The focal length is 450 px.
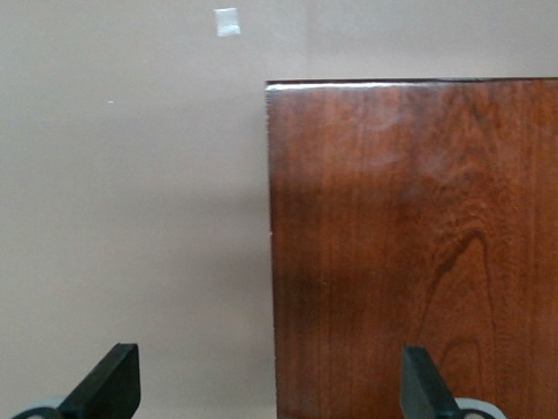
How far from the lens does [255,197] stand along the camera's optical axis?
0.550 m

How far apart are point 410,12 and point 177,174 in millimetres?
332

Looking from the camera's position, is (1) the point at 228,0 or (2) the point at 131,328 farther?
(2) the point at 131,328

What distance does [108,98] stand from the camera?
52.9 cm

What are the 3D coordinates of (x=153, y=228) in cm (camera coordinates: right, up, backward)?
(-15.6, -2.3, -56.5)

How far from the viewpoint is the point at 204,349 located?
0.600 meters

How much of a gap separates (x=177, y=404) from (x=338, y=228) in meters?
0.419

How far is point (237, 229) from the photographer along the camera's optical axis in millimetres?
561

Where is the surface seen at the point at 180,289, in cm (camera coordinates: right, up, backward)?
(-12.6, -10.2, -58.2)

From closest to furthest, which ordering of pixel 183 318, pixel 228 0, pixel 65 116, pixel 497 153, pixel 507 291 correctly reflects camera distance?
pixel 497 153 → pixel 507 291 → pixel 228 0 → pixel 65 116 → pixel 183 318

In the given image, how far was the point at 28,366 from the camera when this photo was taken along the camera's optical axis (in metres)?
0.617

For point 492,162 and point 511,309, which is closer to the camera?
point 492,162

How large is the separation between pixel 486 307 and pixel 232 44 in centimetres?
38.1

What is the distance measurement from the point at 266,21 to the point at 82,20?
8.32 inches

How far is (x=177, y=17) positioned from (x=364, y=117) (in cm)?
30.0

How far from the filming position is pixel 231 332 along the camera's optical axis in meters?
0.593

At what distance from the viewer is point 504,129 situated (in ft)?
1.034

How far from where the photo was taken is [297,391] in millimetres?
373

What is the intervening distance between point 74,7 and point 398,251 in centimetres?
45.1

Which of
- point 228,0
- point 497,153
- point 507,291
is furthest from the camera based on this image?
point 228,0

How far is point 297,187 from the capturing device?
332 mm

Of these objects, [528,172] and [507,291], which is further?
[507,291]

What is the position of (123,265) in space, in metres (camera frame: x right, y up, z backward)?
(-0.197, -0.070, -0.578)
